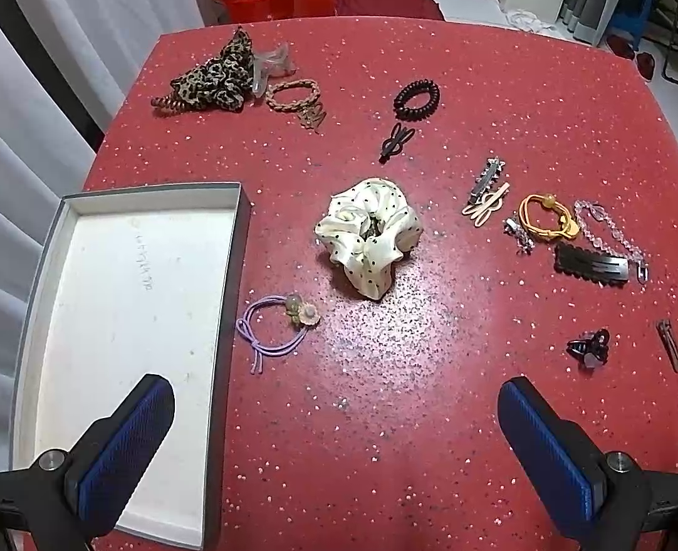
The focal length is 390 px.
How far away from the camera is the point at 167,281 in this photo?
1.027 feet

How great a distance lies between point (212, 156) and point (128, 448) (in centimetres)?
33.9

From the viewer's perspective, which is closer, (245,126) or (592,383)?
(592,383)

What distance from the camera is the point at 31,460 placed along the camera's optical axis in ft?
0.827

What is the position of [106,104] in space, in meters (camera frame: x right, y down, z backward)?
(-0.444, -0.325, -0.593)

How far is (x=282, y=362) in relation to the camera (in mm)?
288

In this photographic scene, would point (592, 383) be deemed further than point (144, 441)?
Yes

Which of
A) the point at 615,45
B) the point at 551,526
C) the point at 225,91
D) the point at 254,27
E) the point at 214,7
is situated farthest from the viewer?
the point at 615,45

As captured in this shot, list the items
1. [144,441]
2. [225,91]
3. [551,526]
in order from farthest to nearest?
[225,91] → [551,526] → [144,441]

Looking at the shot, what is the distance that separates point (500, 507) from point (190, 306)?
29.4 cm

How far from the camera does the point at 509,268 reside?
0.307 metres

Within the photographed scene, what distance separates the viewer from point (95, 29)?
494 mm

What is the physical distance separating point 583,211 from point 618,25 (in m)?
1.786

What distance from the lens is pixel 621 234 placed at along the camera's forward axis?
0.312 meters

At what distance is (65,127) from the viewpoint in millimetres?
476

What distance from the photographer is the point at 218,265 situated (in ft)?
1.040

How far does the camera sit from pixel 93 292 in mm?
313

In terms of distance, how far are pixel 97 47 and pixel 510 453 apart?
833 mm

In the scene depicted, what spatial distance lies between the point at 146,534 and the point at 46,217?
0.486 meters

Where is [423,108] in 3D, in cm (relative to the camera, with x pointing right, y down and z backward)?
(8.7, -17.0, -36.6)

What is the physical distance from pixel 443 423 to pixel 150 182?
35.4 centimetres

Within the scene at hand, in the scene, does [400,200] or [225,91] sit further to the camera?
[225,91]

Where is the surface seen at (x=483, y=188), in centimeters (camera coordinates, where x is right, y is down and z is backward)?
(13.1, -7.8, -32.9)
